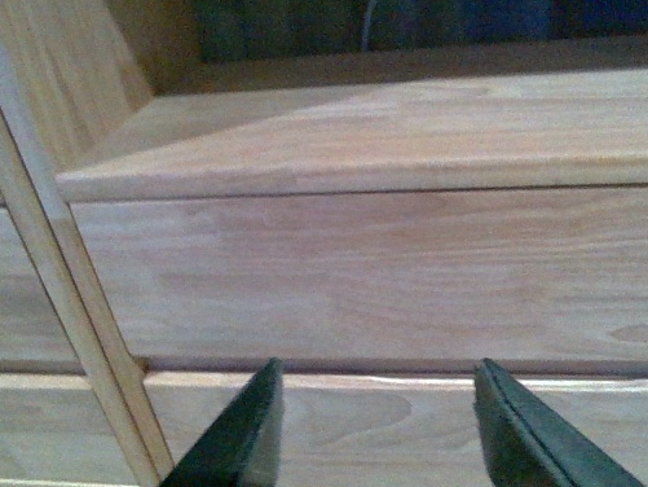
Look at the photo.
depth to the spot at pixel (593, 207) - 28 cm
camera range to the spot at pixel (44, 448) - 46 cm
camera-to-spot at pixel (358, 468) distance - 43 cm
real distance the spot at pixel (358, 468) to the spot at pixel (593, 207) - 28 cm
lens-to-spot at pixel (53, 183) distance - 31 cm
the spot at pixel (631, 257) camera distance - 29 cm
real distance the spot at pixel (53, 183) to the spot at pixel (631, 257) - 35 cm
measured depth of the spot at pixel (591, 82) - 39 cm
